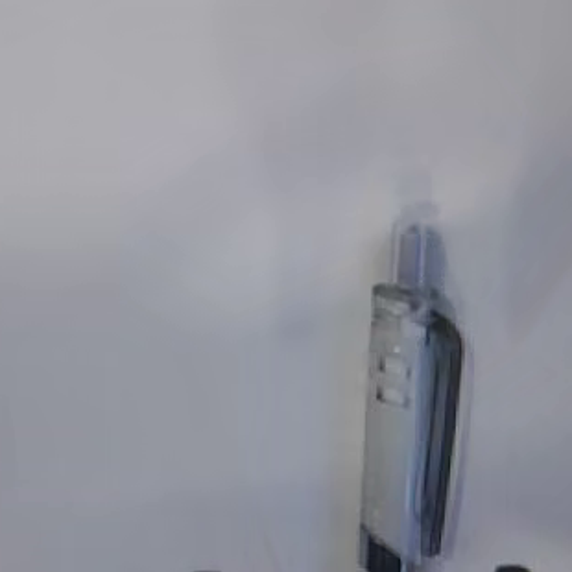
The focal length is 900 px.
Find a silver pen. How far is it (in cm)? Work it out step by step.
Pixel: (416, 347)
Edges: (360, 551), (434, 556)
Apparent size = sqrt((434 - 360)**2 + (556 - 551)**2) = 74 px
Physical size ~ 1.3 cm
Distance from the camera = focal length * physical size / apparent size = 900 * 1.3 / 74 = 15.8 cm
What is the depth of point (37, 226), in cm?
15.4
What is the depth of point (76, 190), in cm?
15.2
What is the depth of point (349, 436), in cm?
16.1
